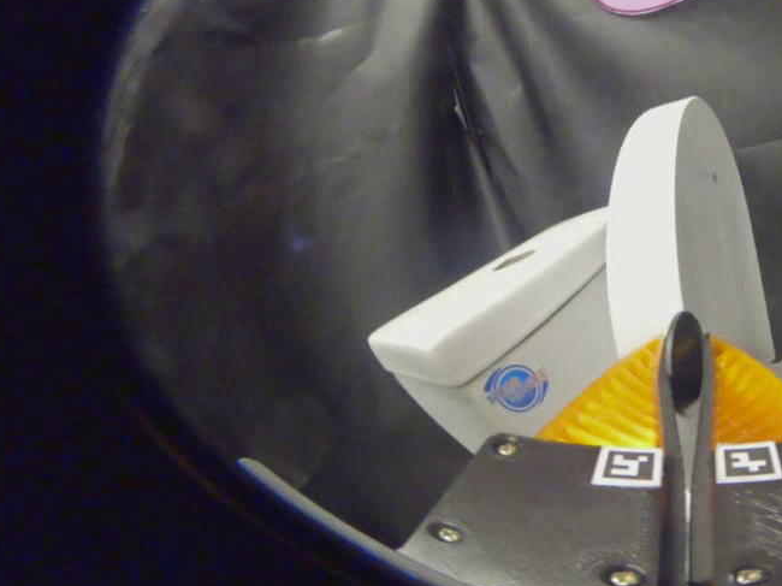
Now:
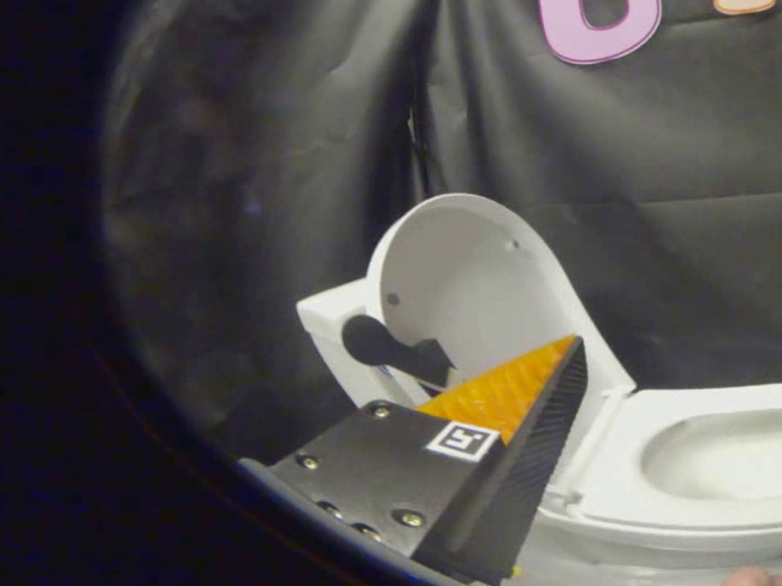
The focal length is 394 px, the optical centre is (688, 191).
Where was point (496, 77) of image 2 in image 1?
[544, 44]
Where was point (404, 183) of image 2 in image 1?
[465, 174]
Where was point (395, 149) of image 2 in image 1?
[447, 138]
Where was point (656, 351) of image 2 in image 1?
[780, 314]
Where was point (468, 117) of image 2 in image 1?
[523, 90]
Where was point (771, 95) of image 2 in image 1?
out of view
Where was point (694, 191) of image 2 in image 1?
out of view
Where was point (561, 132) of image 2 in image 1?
[633, 89]
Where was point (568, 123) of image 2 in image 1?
[639, 77]
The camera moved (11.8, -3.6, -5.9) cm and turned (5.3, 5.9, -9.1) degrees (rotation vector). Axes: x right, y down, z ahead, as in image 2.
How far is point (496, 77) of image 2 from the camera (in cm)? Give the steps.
In image 1: (544, 44)
Lens distortion: too large to triangulate
Depth by eye ≈ 79.0 cm
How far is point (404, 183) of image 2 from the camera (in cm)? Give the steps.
In image 1: (465, 174)
Lens distortion: too large to triangulate
Depth by eye ≈ 63.7 cm
